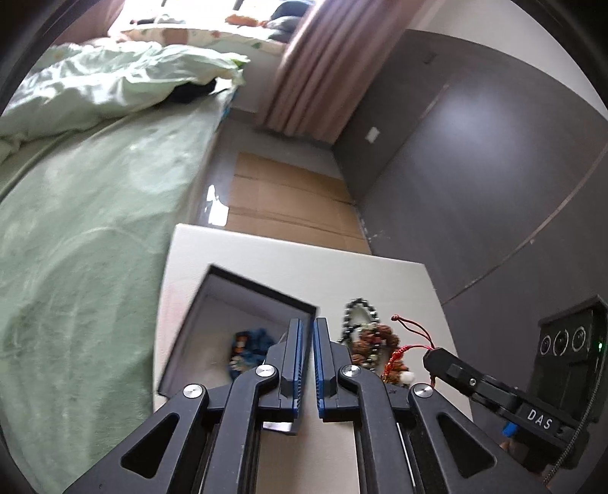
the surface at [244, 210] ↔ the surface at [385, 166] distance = 0.723 m
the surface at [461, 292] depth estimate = 0.642 m
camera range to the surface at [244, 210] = 0.931 m
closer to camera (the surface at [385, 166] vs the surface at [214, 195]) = the surface at [214, 195]
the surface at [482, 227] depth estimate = 0.587 m
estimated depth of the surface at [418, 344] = 0.307 m
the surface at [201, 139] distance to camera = 0.405 m
